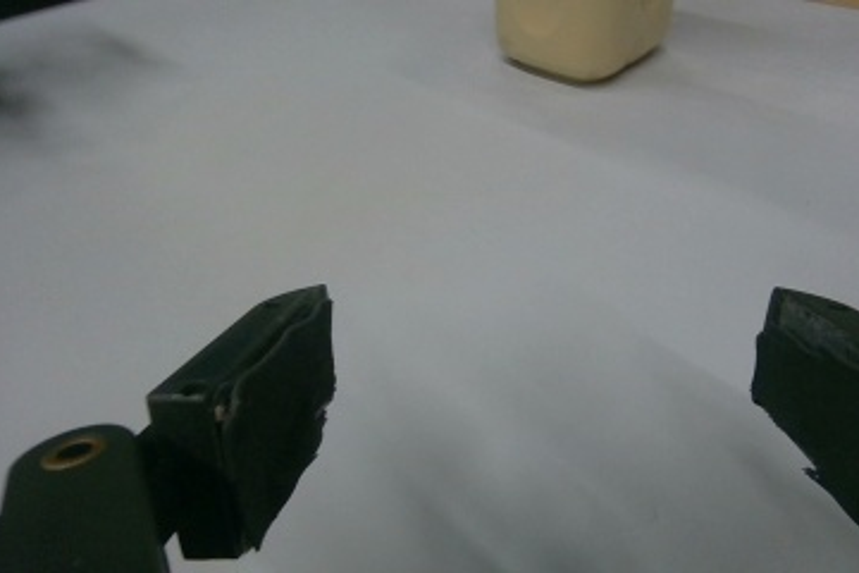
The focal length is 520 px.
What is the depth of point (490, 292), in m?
0.185
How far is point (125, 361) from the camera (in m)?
0.177
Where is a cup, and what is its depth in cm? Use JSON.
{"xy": [581, 32], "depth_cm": 26.0}
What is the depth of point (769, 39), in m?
0.308
